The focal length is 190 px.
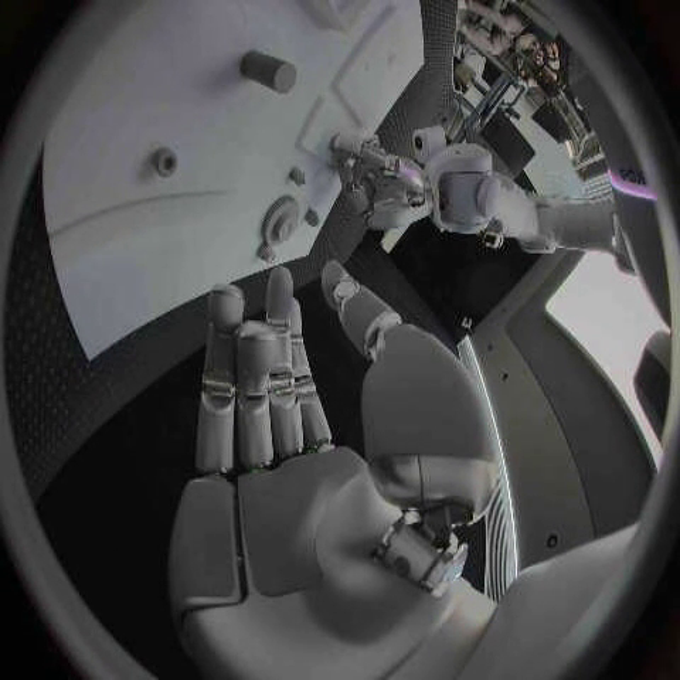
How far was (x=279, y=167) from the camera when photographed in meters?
0.18

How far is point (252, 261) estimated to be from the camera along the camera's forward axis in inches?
10.25

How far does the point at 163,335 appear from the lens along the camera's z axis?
0.19 meters

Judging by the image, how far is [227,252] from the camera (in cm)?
20.2

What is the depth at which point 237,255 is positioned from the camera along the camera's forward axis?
0.22 m

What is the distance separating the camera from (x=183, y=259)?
15.0 cm

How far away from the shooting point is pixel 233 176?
0.14m

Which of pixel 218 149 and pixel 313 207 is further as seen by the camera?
pixel 313 207

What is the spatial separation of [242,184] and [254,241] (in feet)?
0.28

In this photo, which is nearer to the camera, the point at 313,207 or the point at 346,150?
the point at 346,150

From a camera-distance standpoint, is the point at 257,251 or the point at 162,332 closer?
the point at 162,332

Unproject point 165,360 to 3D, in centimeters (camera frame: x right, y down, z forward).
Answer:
(-24.4, 2.4, 21.2)

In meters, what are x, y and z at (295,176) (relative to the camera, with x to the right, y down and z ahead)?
(-0.047, -0.157, 0.196)

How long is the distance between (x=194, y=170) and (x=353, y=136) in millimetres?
198

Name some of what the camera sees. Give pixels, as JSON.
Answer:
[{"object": "peg", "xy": [265, 70]}, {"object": "board", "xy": [129, 225]}]

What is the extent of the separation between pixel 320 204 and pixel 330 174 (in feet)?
0.17

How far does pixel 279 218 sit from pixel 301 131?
9.3 centimetres

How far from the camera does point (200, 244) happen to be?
0.16m
